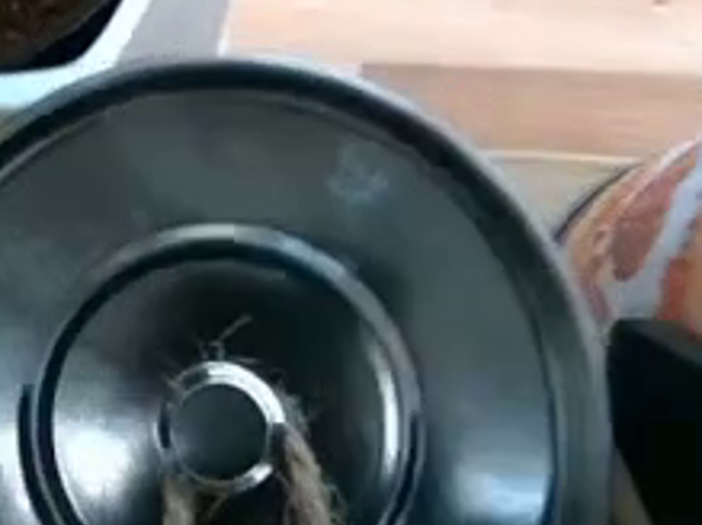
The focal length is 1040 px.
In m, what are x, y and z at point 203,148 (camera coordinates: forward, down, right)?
(0.102, -0.011, -0.015)

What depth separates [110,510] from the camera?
102 millimetres

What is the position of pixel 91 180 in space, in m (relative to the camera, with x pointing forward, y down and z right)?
(0.101, -0.008, -0.026)

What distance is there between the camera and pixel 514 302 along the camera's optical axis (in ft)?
0.348

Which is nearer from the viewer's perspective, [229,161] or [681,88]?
[229,161]

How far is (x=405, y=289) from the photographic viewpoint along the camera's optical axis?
0.105m

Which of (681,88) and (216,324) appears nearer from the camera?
(216,324)

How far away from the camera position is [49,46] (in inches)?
8.36

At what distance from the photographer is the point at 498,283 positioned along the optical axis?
0.347ft

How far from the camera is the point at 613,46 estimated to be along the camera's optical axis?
1.218ft

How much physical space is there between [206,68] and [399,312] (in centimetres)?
3.0

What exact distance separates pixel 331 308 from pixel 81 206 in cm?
2.7

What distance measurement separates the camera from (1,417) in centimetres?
10.0

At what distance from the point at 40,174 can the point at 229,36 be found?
0.853ft

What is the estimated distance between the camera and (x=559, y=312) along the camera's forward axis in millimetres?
106

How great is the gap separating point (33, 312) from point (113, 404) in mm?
12

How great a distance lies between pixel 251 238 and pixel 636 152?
285 millimetres

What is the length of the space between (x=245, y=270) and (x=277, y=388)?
0.039 ft

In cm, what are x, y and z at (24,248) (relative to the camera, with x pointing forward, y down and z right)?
(10.0, -0.1, -3.3)

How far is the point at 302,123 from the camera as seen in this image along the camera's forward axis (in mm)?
102
